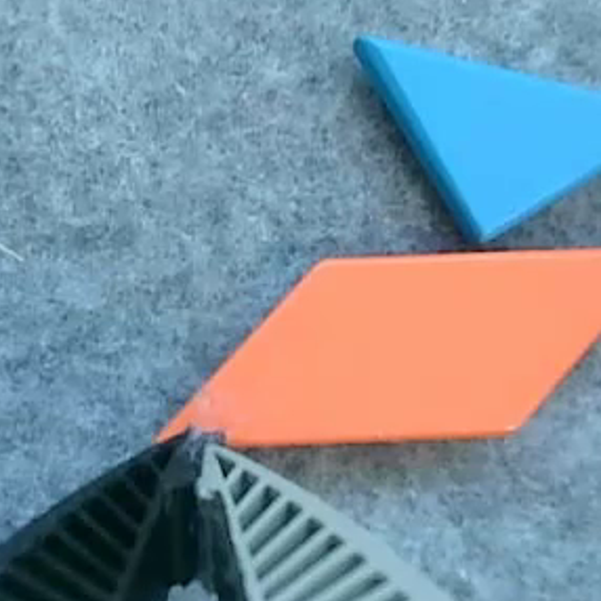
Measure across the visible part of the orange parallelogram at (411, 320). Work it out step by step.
Physical size ≈ 2.5 cm
Endpoints: (409, 254), (416, 439)
Size in pixels = sqrt((416 - 409)^2 + (439 - 254)^2) = 185 px
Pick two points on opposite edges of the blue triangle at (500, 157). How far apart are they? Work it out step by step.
Physical size ≈ 2.4 cm
Endpoints: (480, 243), (522, 72)
Size in pixels = sqrt((522 - 480)^2 + (243 - 72)^2) = 176 px
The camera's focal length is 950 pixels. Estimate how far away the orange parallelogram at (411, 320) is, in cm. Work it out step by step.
Depth = focal length * physical size / size in pixels = 950 * 2.5 / 185 = 12.8 cm
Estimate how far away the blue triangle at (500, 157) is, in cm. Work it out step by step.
Depth = focal length * physical size / size in pixels = 950 * 2.4 / 176 = 13.0 cm
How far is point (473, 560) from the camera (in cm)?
13.3
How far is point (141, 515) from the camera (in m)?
0.112
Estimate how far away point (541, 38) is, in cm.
14.1
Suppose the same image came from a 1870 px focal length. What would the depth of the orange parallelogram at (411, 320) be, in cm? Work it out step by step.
Depth = focal length * physical size / size in pixels = 1870 * 2.5 / 185 = 25.3 cm
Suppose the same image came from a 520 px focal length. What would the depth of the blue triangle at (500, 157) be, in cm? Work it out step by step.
Depth = focal length * physical size / size in pixels = 520 * 2.4 / 176 = 7.1 cm
